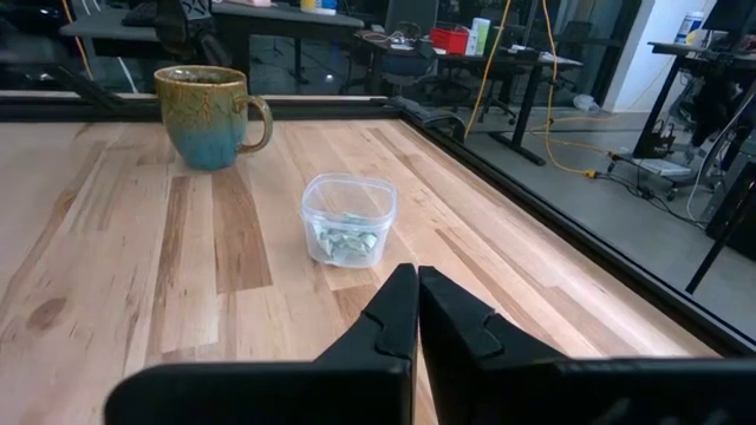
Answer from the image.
What's the depth of the brown-and-teal handled mug in this frame?
Looks like 41.8 cm.

Set the gripper width for the brown-and-teal handled mug: how wide is it?
Something like 12.1 cm.

